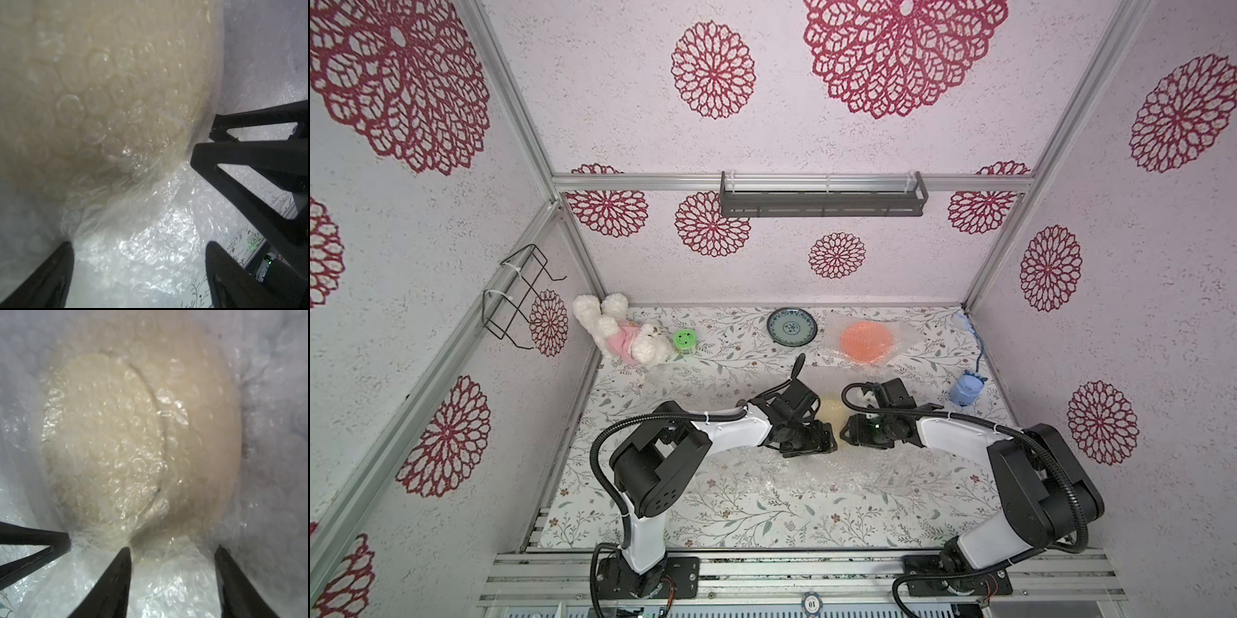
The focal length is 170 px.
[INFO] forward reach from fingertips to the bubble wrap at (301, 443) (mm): 9
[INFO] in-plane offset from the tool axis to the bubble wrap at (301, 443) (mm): right by 56 and up by 61
